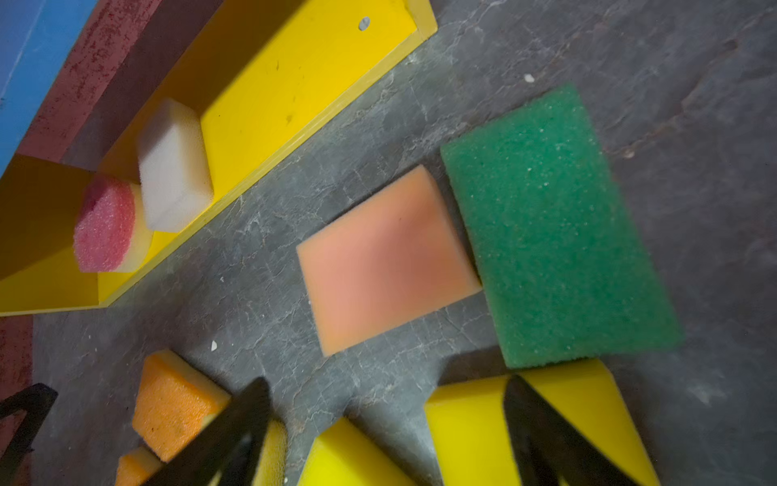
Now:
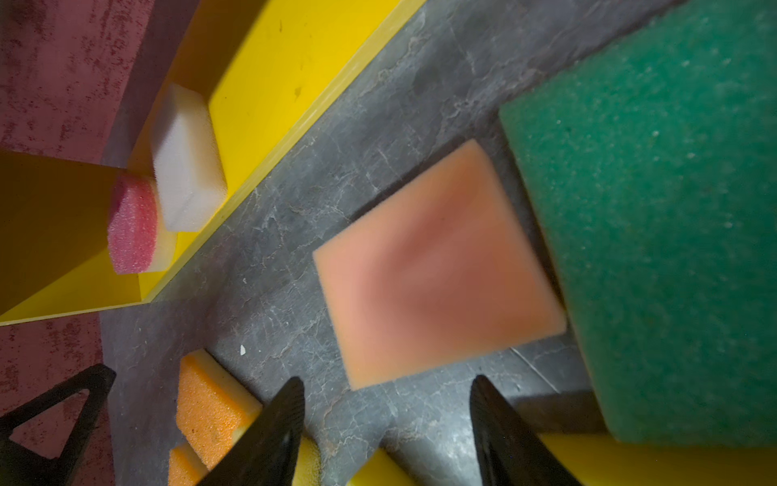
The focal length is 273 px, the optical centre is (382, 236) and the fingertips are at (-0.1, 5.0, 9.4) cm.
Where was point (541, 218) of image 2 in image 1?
[465, 220]
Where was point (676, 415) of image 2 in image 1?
[539, 343]
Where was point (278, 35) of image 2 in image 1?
[275, 72]
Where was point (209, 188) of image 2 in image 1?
[198, 192]
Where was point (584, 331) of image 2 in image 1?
[490, 295]
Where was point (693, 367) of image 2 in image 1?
[548, 311]
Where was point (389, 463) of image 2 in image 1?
[350, 428]
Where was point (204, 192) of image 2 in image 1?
[192, 195]
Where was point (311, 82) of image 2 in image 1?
[301, 112]
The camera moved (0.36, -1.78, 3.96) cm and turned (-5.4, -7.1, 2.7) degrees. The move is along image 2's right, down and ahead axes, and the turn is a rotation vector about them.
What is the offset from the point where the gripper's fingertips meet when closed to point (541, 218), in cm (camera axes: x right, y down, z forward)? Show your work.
Same point in image 1: (465, 220)
Lens distortion: small
Corrected for the turn = (465, 220) rotated by (5.4, 7.1, -2.7) degrees = (503, 188)
Shift in x = 503 - 541 = -38 px
Pixels from centre = 503 - 382 = 121 px
Depth = (focal length * move right - pixels from centre * move ahead) / shift = (273 * 0.36 - 121 * 3.96) / (-38) = (98.28 - 479.16) / (-38) = -380.88 / (-38) = 10.0 cm
Right of the camera = (x - centre x) * depth / focal length = (541 - 382) * 10.0 / 273 = 5.8 cm
Down from the camera = (y - centre y) * depth / focal length = (218 - 236) * 10.0 / 273 = -0.7 cm
From the fingertips = (right, down, depth) - fingertips = (5.8, -0.7, 10.0) - (-0.1, 5.0, 9.4) = (5.9, -5.7, 0.6) cm
Between the fingers? no
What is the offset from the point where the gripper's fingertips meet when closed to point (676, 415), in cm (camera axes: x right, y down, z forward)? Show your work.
Same point in image 1: (539, 343)
Lens distortion: small
Corrected for the turn = (539, 343) rotated by (5.4, 7.1, -2.7) degrees = (586, 313)
Shift in y = 313 - 415 = -102 px
Pixels from centre = 313 - 236 = 77 px
Depth = (focal length * move down - pixels from centre * move ahead) / shift = (273 * (-1.78) - 77 * 3.96) / (-102) = (-485.94 - 304.92) / (-102) = -790.86 / (-102) = 7.8 cm
Right of the camera ≈ 8.5 cm
Down from the camera ≈ 4.8 cm
From the fingertips = (right, down, depth) - fingertips = (8.5, 4.8, 7.8) - (-0.1, 5.0, 9.4) = (8.6, -0.2, -1.6) cm
Between the fingers? no
